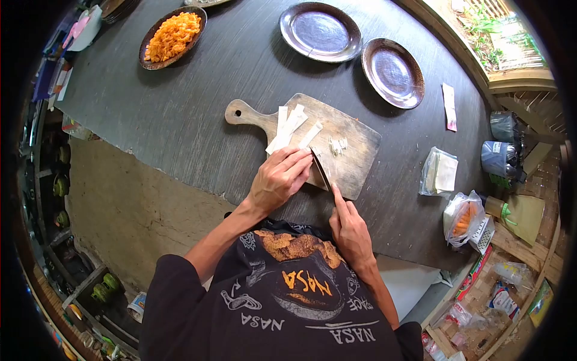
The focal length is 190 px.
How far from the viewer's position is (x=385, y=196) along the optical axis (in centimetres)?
41.5

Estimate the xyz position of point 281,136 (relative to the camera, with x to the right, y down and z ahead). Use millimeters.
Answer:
(-19, -97, 339)

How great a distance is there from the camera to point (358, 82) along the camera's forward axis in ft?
1.140

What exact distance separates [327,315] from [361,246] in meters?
0.173

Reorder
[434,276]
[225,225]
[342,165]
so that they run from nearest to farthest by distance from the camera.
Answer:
[225,225], [342,165], [434,276]

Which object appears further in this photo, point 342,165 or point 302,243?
point 342,165

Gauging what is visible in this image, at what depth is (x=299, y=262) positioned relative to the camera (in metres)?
0.248

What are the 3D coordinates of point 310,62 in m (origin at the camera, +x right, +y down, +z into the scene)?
(0.041, -0.265, 0.326)

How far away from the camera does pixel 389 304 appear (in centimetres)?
32.6

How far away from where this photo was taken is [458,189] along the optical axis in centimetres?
45.8

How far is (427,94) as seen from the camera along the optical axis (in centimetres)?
37.1

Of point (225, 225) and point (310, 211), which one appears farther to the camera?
point (310, 211)

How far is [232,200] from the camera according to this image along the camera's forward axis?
0.374 m

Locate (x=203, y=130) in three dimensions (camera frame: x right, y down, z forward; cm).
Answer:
(-18.0, -11.6, 33.5)

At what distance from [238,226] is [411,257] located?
54.3 cm

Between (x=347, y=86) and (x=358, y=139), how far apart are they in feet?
0.399

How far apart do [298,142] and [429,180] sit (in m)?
0.379

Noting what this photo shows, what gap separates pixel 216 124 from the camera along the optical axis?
335 mm

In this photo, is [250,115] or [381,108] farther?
[381,108]

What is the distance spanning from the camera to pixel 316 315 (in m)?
0.179

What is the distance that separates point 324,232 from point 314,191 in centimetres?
9.8

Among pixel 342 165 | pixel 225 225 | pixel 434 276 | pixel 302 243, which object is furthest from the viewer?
pixel 434 276

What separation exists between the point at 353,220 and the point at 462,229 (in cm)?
47.6
